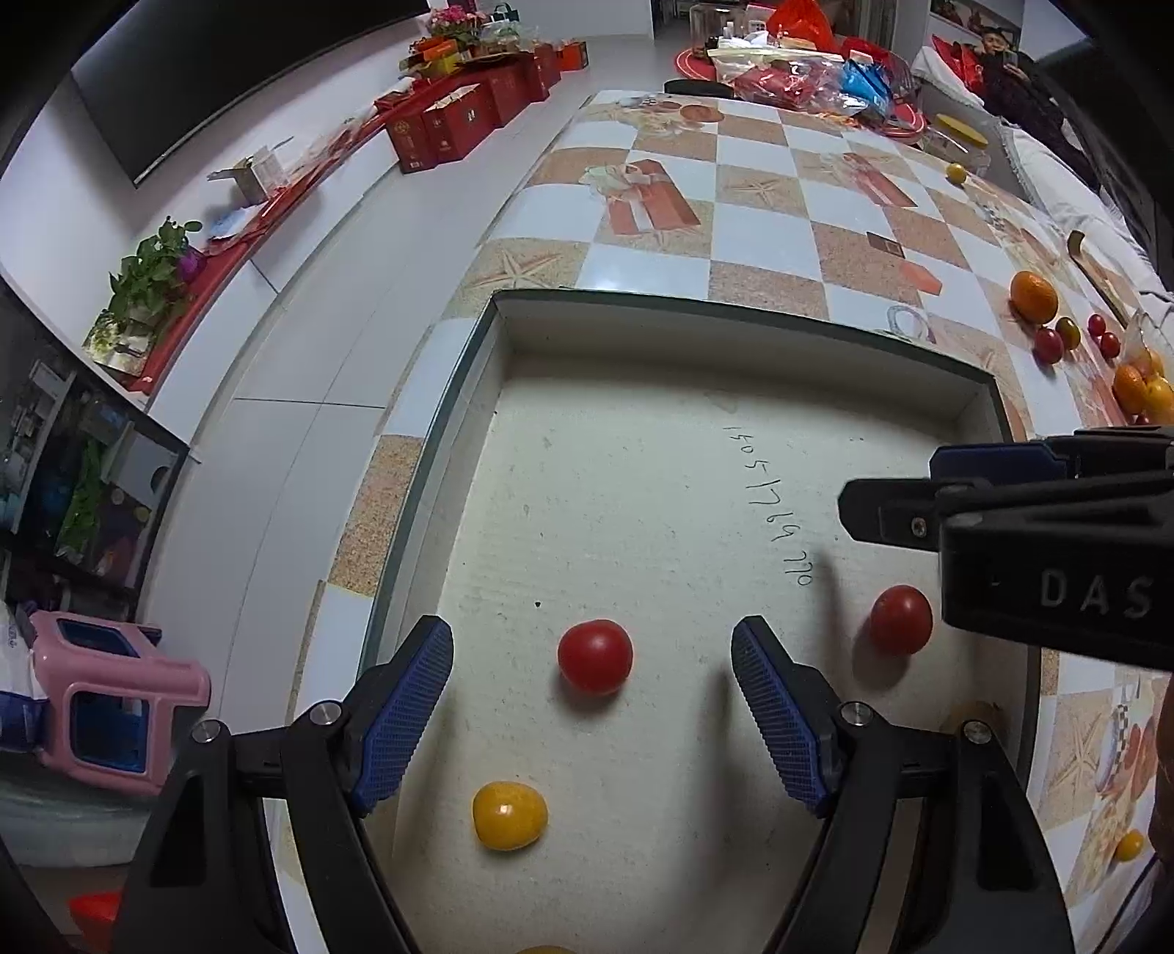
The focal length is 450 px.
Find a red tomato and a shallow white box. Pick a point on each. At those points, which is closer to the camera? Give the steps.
Red tomato: pixel (595, 655), depth ≈ 11.9 cm
Shallow white box: pixel (734, 331), depth ≈ 15.3 cm
Depths: 11.9 < 15.3
Closer: red tomato
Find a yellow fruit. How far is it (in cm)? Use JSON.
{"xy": [508, 815], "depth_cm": 10.3}
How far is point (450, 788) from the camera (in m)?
0.123
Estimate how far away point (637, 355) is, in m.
0.174
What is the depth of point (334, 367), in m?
1.005
